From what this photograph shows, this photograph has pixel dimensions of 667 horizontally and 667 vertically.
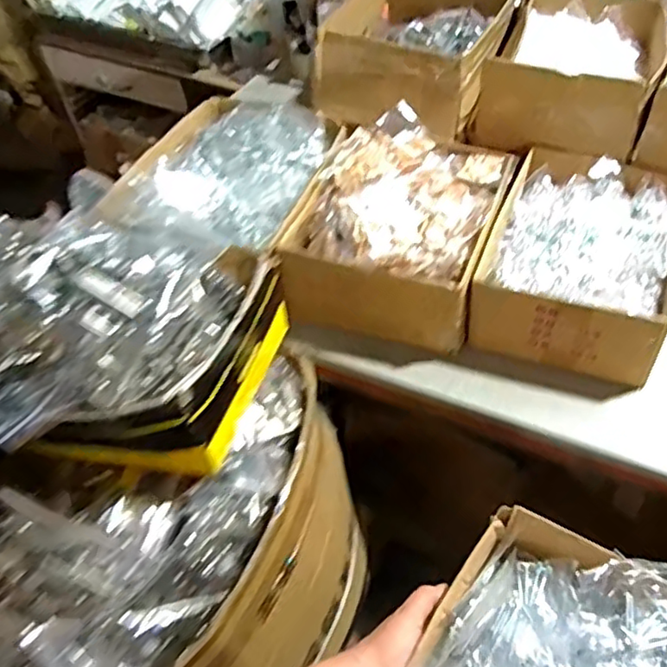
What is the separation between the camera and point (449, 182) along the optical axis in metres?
0.887

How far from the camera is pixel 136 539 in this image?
2.020 feet

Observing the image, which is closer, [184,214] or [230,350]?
[230,350]

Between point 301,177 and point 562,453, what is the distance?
523 millimetres

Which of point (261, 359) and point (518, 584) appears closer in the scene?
point (518, 584)

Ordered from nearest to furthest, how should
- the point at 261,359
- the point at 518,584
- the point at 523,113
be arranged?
the point at 518,584, the point at 261,359, the point at 523,113

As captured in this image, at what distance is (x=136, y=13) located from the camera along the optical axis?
155.5cm

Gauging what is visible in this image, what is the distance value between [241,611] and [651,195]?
760 mm

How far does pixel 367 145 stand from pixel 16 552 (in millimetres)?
658

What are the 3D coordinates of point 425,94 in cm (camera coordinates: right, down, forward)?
(14.3, -35.1, 95.7)

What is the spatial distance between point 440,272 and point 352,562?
1.420 ft

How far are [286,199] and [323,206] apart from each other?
0.074 m

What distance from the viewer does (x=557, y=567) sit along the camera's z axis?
0.526 m

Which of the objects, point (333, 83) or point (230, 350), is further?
point (333, 83)

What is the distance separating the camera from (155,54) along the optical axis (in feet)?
5.140

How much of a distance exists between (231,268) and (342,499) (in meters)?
0.354

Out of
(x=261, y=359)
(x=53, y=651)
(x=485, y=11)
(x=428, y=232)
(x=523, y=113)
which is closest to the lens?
(x=53, y=651)

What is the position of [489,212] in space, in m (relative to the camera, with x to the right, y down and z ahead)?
(0.216, -0.162, 0.856)

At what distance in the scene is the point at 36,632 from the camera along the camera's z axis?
0.581 meters

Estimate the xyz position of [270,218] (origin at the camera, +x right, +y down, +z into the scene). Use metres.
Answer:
(-0.075, -0.152, 0.894)

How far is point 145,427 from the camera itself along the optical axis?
0.563 m

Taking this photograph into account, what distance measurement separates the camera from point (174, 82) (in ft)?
5.258

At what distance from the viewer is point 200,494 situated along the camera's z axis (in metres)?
0.647
